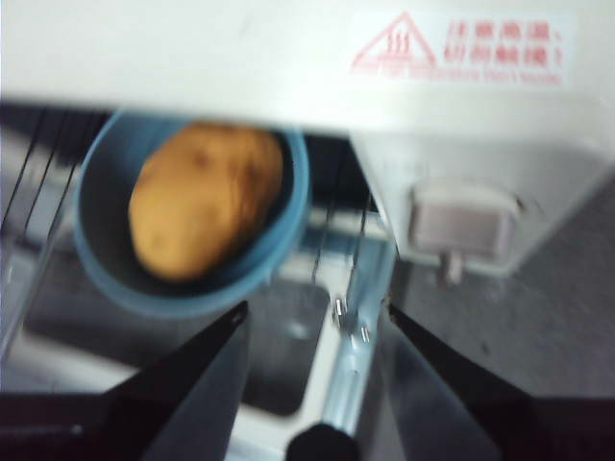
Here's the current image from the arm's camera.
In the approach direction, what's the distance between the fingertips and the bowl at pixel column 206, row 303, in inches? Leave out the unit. 2.1
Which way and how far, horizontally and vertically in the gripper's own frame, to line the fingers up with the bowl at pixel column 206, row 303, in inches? left 1.9, then down 1.1
